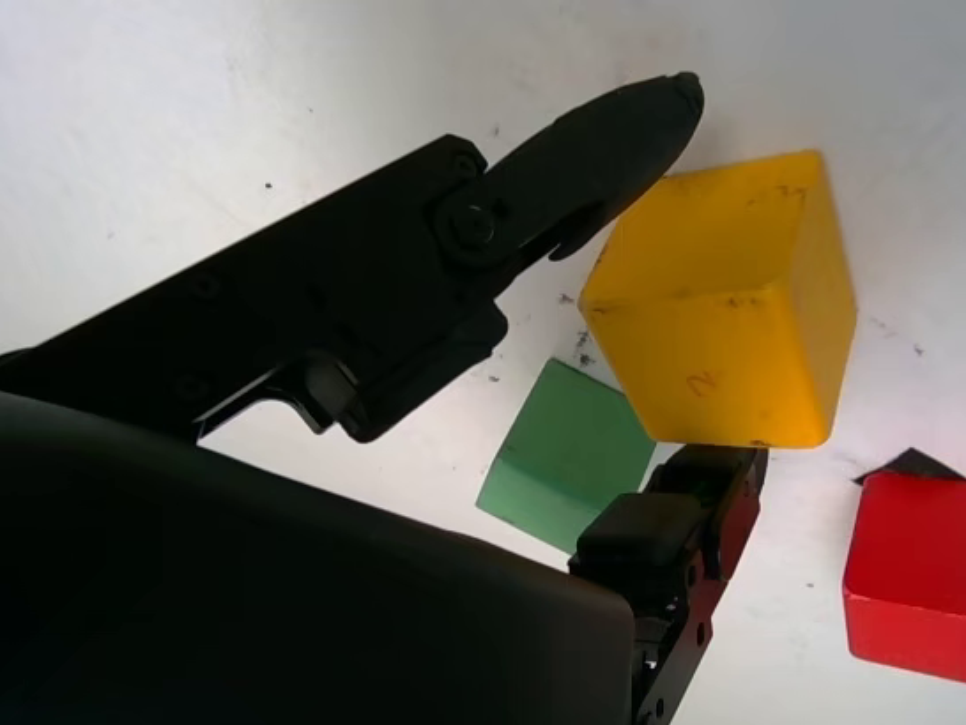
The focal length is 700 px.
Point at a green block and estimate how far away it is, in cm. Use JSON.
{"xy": [577, 450], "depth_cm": 24.0}
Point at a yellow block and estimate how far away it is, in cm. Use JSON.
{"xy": [719, 299], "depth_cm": 13.7}
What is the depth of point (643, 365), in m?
0.161
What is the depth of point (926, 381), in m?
0.198
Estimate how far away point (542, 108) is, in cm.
17.7
